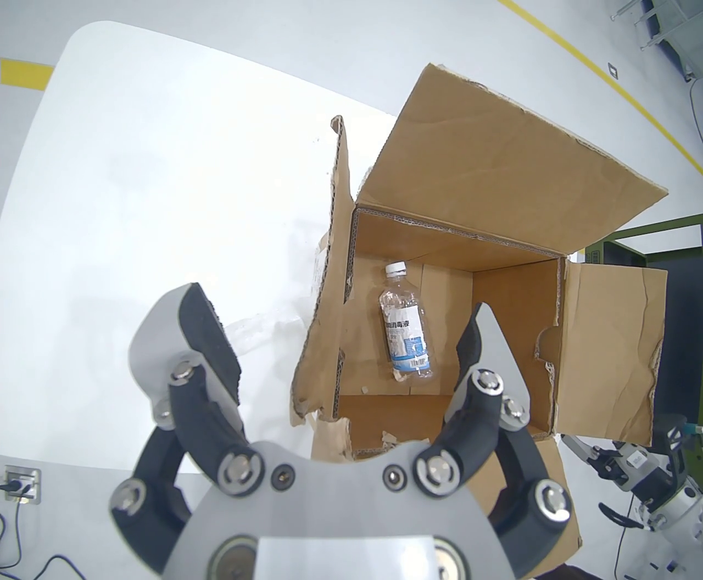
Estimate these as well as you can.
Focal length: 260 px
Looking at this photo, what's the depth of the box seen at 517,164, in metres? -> About 0.199 metres from the camera.
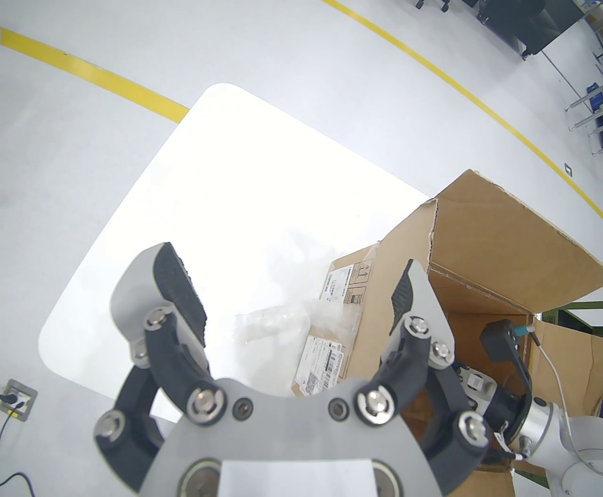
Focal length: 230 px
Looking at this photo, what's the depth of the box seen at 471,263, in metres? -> About 0.295 metres from the camera.
